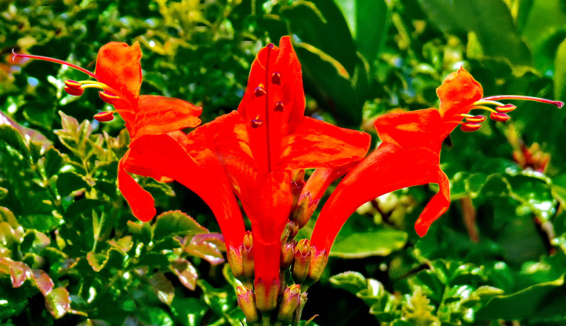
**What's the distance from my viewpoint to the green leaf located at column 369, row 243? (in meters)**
Approximately 0.154 m.

